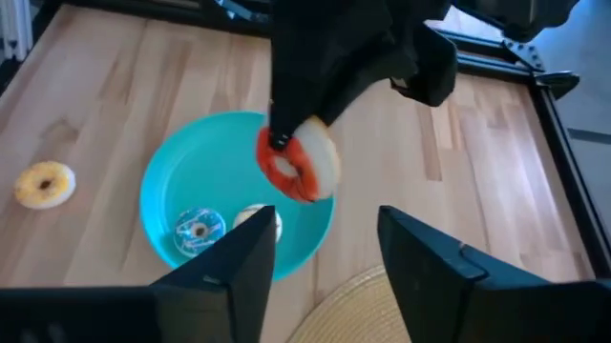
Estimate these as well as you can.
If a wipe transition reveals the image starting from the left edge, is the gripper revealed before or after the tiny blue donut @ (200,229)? after
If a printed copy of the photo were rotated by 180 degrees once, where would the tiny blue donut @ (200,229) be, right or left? right
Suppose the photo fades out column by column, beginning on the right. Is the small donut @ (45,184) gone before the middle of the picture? no
